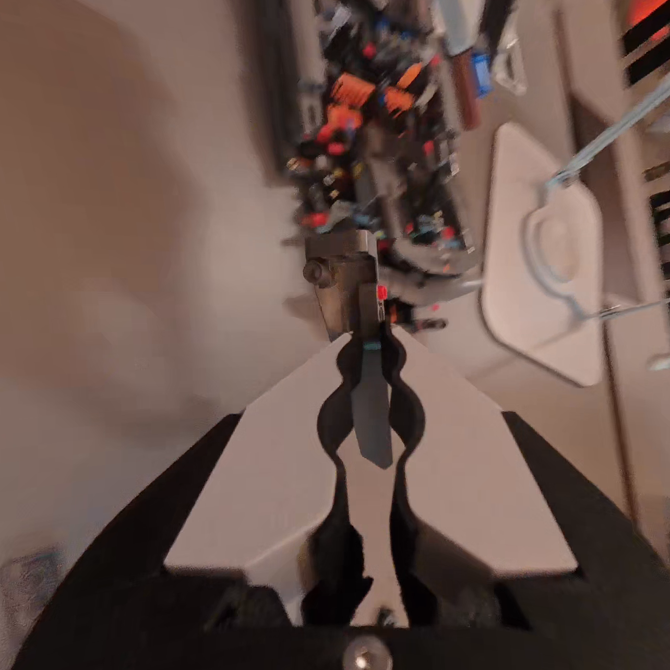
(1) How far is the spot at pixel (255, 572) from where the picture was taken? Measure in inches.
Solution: 2.4
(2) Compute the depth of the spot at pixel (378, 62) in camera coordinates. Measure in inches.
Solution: 10.5
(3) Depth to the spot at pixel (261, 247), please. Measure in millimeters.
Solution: 242
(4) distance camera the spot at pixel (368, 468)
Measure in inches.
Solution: 9.3
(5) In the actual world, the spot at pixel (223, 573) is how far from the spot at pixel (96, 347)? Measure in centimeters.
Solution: 15.5
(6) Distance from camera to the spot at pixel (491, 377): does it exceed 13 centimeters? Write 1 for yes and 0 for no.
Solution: 1
